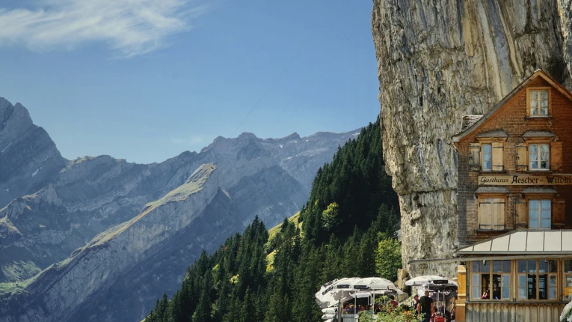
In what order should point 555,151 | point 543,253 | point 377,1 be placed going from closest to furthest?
point 543,253
point 555,151
point 377,1

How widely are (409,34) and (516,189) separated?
32.3 metres

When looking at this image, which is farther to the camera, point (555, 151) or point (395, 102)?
point (395, 102)

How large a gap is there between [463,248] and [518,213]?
735cm

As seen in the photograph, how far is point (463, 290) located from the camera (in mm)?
41115

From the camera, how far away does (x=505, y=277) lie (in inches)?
1429

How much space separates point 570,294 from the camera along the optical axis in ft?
109

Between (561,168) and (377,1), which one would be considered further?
(377,1)

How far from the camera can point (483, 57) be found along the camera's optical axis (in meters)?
68.0

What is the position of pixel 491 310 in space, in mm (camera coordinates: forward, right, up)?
(36457, 8738, -6337)

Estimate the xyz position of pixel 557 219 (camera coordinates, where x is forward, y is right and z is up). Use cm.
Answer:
(4291, 1358, -294)

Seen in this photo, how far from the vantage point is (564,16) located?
108 feet

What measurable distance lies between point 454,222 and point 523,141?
32250 mm

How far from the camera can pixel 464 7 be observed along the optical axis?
68210 mm

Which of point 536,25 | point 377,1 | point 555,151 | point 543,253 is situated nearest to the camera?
point 543,253

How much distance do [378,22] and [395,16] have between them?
4486 mm

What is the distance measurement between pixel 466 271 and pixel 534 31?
34.0 m

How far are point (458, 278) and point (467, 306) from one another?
17.4 ft

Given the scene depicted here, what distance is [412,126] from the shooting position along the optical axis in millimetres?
77272

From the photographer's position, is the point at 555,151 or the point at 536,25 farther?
the point at 536,25

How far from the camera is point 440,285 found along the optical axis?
48612mm

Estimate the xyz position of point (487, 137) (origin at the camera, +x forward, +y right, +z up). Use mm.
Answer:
(43305, 10188, 1188)

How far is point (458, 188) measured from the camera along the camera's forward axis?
44.0 metres
